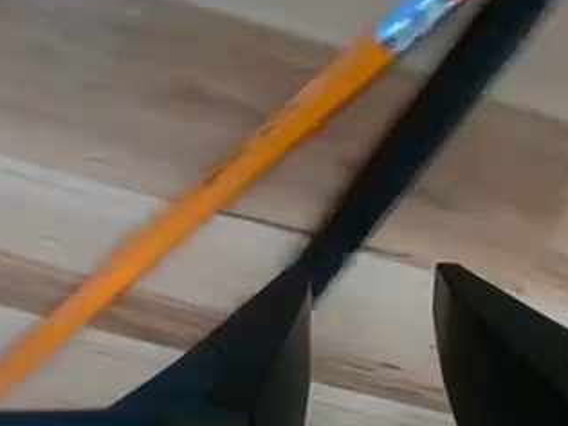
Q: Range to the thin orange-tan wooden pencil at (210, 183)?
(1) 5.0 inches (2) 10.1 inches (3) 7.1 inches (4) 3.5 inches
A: (1)
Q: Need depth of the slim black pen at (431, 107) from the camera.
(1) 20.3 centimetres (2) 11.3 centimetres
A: (2)
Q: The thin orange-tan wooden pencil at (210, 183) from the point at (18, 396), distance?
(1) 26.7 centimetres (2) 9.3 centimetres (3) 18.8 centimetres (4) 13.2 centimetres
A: (2)
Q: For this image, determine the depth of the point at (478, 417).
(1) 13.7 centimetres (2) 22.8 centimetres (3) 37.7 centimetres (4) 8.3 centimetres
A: (4)
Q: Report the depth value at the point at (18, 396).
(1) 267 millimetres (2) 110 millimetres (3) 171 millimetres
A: (3)
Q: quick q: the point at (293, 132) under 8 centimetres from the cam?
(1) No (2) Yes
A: (1)
